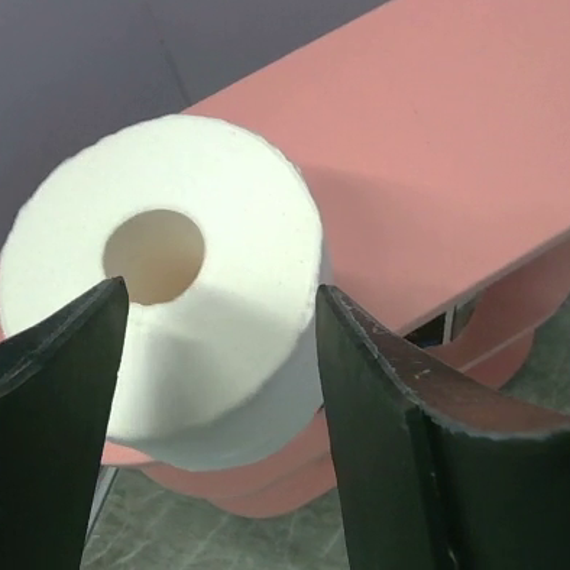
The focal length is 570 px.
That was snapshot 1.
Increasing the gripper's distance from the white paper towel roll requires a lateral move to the right.
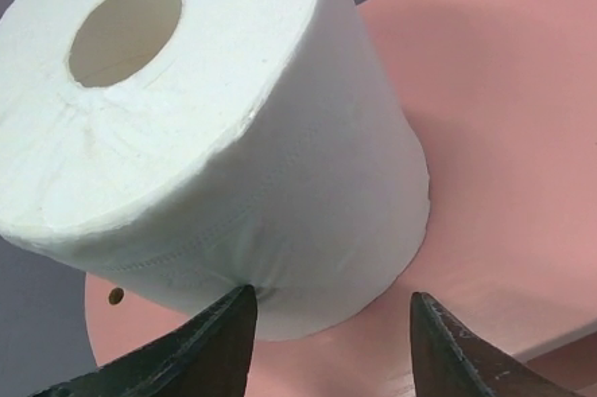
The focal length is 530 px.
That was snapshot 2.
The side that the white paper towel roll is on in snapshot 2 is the left.
